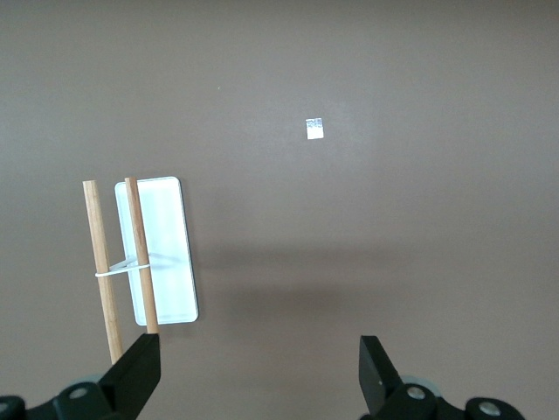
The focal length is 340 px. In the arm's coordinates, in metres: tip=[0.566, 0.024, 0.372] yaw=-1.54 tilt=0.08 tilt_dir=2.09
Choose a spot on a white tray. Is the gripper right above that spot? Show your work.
White tray: pixel (166, 254)
Where the gripper would land: (292, 223)
Gap right in the image ≈ -0.205 m
Gap up in the image ≈ -0.047 m
Image right, in the arm's axes = (cos(yaw), sin(yaw)) = (cos(-1.54), sin(-1.54)) = (0.031, -1.000)
Image up, in the arm's axes = (-sin(yaw), cos(yaw)) = (1.000, 0.031)
Move = gap right × image right + gap up × image up = -0.205 × (0.031, -1.000) + (-0.047) × (1.000, 0.031) = (-0.053, 0.204) m
Goal = tip + move = (0.566, 0.024) + (-0.053, 0.204) = (0.513, 0.228) m
Length of the move = √((-0.053)² + 0.204²) = 0.211 m
Lined up (within 0.02 m)? 0.211 ≥ 0.02, so no
